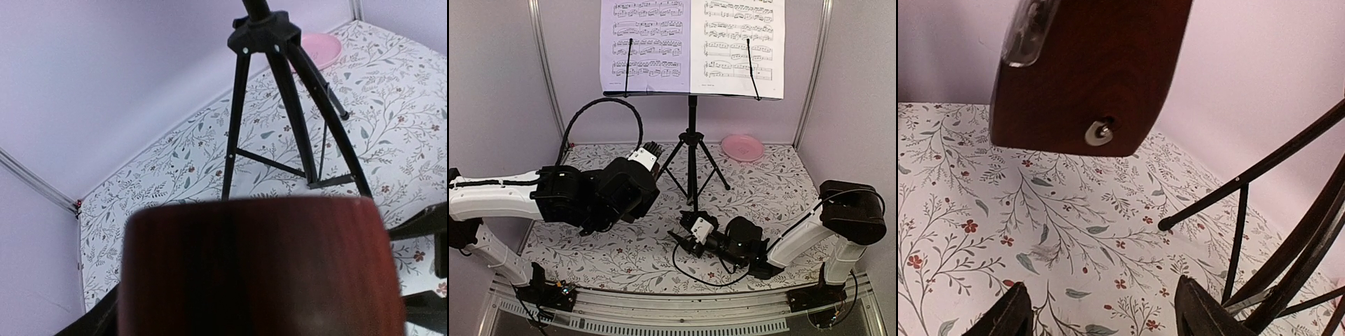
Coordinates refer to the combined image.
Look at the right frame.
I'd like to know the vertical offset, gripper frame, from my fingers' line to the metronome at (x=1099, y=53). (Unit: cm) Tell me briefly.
Should be 8.3 centimetres up.
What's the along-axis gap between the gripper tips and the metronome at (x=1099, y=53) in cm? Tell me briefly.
Looks like 5.8 centimetres.
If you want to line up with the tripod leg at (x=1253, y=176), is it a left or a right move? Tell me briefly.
Right, as far as I can tell.
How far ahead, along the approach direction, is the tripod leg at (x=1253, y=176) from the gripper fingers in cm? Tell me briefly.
Close to 14.2 centimetres.
